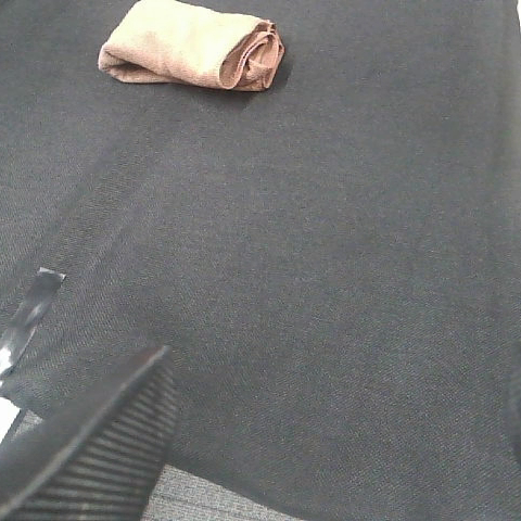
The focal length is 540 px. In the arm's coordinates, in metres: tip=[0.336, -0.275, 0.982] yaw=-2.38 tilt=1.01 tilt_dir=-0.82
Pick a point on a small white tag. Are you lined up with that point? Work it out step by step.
Small white tag: at (3, 411)
Where the gripper would land if lowered vertically: below the picture
Error right in the picture ~ -0.207 m
Error up in the picture ~ 0.083 m
Picture right, in the arm's axes = (cos(yaw), sin(yaw)) = (cos(-2.38), sin(-2.38)) = (-0.724, -0.690)
Picture up, in the arm's axes = (-sin(yaw), cos(yaw)) = (0.690, -0.724)
Move = error right * picture right + error up * picture up = -0.207 * (-0.724, -0.690) + 0.083 * (0.690, -0.724) = (0.207, 0.083) m
Target = tip + move = (0.336, -0.275) + (0.207, 0.083) = (0.543, -0.192) m
Distance to move = sqrt(0.207**2 + 0.083**2) = 0.223 m
Lined up (within 0.02 m)? 0.223 >= 0.02, so no
